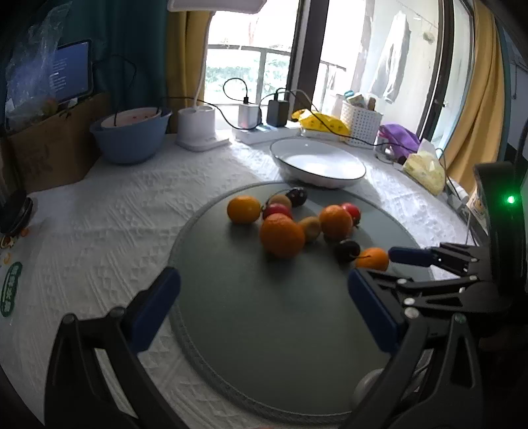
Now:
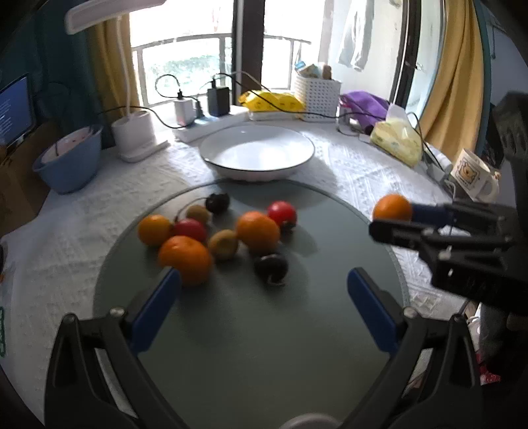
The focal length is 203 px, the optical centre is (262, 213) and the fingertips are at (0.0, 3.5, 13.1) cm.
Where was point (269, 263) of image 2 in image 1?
[349, 245]
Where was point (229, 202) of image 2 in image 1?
[306, 197]
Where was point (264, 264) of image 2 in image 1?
[344, 246]
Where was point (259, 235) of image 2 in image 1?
[341, 223]
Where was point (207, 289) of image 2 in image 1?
[292, 264]
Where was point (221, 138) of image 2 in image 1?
[288, 145]
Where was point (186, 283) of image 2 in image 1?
[282, 255]
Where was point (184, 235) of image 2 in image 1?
[283, 214]
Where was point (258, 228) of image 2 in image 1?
[340, 218]
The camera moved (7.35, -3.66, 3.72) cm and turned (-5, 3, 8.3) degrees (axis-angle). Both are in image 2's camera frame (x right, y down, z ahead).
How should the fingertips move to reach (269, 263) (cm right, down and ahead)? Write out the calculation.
Same point in image 1: (349, 245)
Lens distortion: too large to triangulate
Depth ≈ 15.6 cm
Right of the camera ≈ 0.6 cm
Down from the camera ≈ 4.0 cm
From the fingertips = (right, down, depth) - fingertips = (0.6, 4.0, 15.6) - (0.0, 3.5, 13.1) = (0.6, 0.5, 2.5) cm
Between the fingers? no
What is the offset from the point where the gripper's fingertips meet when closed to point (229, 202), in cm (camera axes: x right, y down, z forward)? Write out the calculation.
Same point in image 1: (306, 197)
Lens distortion: small
With the camera's turn undone = (306, 197) rotated by (5, -3, -8.3) degrees = (291, 174)
Shift in x = 291 - 229 = 62 px
Pixels from centre = 291 - 262 = 29 px
Depth = (focal length * move right - pixels from centre * move ahead) / shift = (203 * 7.35 - 29 * 3.72) / 62 = (1492.05 - 107.88) / 62 = 1384.17 / 62 = 22.3 cm
Right of the camera = (x - centre x) * depth / focal length = (229 - 262) * 22.3 / 203 = -3.6 cm
Down from the camera = (y - centre y) * depth / focal length = (202 - 213) * 22.3 / 203 = -1.2 cm
From the fingertips = (right, down, depth) - fingertips = (-3.6, -1.2, 22.3) - (0.0, 3.5, 13.1) = (-3.6, -4.7, 9.2) cm
Between the fingers? no
